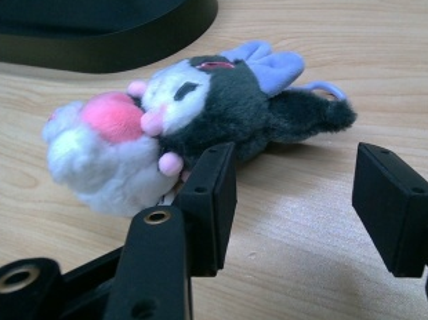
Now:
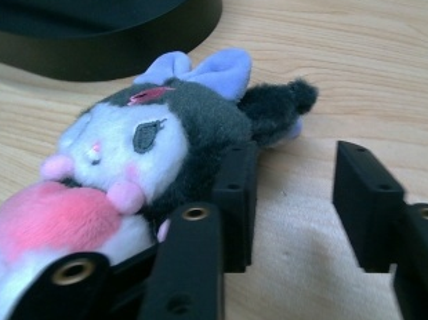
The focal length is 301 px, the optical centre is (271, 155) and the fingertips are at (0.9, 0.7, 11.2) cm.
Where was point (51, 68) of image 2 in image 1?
[90, 64]
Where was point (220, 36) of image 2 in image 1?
[218, 27]
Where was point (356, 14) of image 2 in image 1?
out of view
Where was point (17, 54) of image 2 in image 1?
[63, 58]
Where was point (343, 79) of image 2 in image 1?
[318, 42]
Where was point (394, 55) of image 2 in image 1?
[360, 20]
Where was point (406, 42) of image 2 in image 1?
[371, 9]
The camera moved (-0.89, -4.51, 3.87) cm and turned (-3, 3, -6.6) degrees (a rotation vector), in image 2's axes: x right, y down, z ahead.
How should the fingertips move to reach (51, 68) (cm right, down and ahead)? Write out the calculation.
Match in image 1: (90, 64)
Lens distortion: small
With the camera's turn undone = (90, 64) rotated by (3, -3, 6.6) degrees = (77, 21)
Parallax in y = 21 - 68 = -47 px
Pixels from centre = 21 - 155 = -134 px
Depth = (focal length × move down - pixels from centre × move ahead) / parallax = (301 × (-4.51) - (-134) × 3.87) / (-47) = (-1357.51 - (-518.58)) / (-47) = -838.93 / (-47) = 17.8 cm
Right of the camera ≈ -13.1 cm
Down from the camera ≈ -5.3 cm
From the fingertips = (right, down, depth) - fingertips = (-13.1, -5.3, 17.8) - (0.9, 0.7, 11.2) = (-14.0, -6.0, 6.6) cm
Between the fingers? no
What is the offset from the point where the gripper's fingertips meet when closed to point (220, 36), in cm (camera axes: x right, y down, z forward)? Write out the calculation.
Match in image 1: (218, 27)
Lens distortion: small
With the camera's turn undone = (218, 27) rotated by (3, -3, 6.6) degrees = (217, 0)
Parallax in y = 0 - 36 = -36 px
Pixels from centre = 0 - 155 = -155 px
Depth = (focal length × move down - pixels from centre × move ahead) / parallax = (301 × (-4.51) - (-155) × 3.87) / (-36) = (-1357.51 - (-599.85)) / (-36) = -757.66 / (-36) = 21.0 cm
Right of the camera = (x - centre x) × depth / focal length = (220 - 271) × 21.0 / 301 = -3.6 cm
Down from the camera = (y - centre y) × depth / focal length = (36 - 155) × 21.0 / 301 = -8.3 cm
From the fingertips = (right, down, depth) - fingertips = (-3.6, -8.3, 21.0) - (0.9, 0.7, 11.2) = (-4.5, -9.0, 9.8) cm
Between the fingers? no
